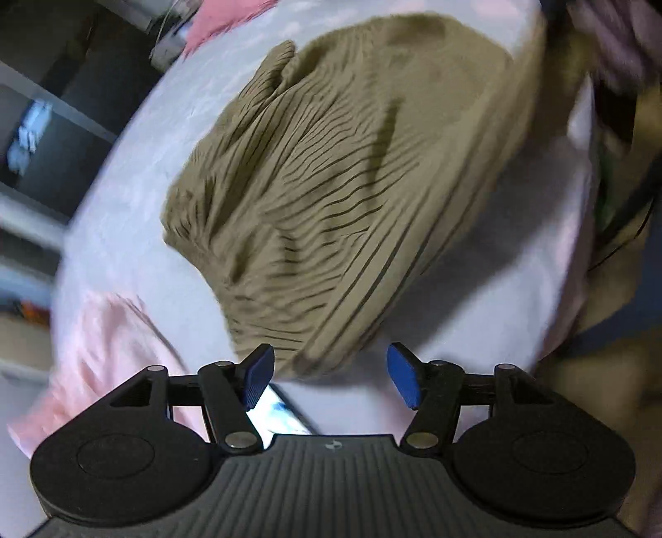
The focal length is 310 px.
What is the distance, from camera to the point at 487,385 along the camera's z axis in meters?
0.086

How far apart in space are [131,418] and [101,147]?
99.47 inches

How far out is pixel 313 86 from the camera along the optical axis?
310mm

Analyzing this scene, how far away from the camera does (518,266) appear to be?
17.4 centimetres

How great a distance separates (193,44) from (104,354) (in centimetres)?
137.5

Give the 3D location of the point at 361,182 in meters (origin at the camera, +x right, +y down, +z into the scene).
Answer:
(0.020, -0.071, 0.222)

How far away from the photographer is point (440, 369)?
0.097 m

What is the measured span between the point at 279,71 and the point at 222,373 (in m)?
0.415

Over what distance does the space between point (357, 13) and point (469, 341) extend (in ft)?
1.791

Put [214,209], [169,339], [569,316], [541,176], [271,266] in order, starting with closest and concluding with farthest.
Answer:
[569,316] → [541,176] → [271,266] → [214,209] → [169,339]

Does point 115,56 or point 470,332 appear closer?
point 470,332

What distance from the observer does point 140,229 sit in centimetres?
55.5

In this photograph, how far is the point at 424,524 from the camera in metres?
0.036

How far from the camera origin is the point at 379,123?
23.4 centimetres

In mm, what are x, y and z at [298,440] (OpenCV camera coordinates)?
(-8, 36, 61)

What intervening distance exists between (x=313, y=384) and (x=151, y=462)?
0.628 feet

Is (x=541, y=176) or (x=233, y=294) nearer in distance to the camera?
(x=541, y=176)

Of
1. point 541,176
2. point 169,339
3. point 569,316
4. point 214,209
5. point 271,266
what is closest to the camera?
point 569,316

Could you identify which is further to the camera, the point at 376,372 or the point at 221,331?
the point at 221,331

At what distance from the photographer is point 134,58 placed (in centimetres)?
150.1

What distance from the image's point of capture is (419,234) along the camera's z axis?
0.134m

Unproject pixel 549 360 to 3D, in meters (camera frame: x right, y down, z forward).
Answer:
(0.132, 0.052, 0.152)

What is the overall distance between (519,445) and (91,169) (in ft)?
8.537
